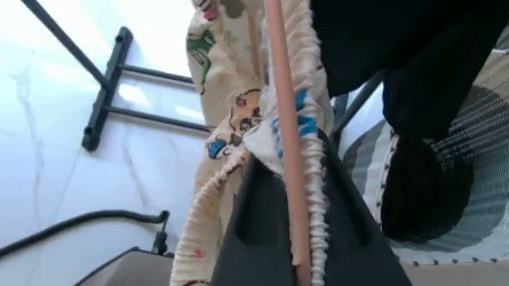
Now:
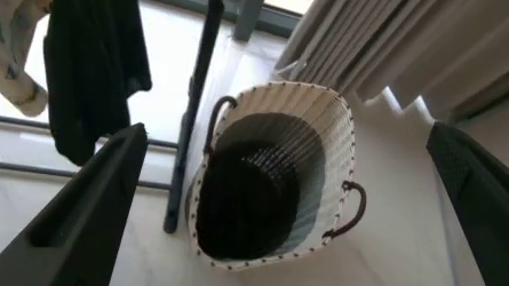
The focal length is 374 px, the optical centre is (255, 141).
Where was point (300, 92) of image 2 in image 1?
[504, 61]
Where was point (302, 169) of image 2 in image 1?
[481, 149]
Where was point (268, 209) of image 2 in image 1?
[429, 186]
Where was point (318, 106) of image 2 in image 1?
out of view
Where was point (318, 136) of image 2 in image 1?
out of view
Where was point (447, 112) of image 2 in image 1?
out of view
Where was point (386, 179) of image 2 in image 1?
out of view
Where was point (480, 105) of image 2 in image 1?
out of view
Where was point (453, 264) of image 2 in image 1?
out of view
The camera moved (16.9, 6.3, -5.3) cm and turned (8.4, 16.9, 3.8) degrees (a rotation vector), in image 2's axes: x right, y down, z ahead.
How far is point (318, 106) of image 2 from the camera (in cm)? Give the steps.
In image 1: out of view, so can't triangulate
Depth by eye ≈ 113.1 cm
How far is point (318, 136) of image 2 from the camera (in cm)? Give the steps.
In image 1: out of view, so can't triangulate
Depth by eye ≈ 119.7 cm
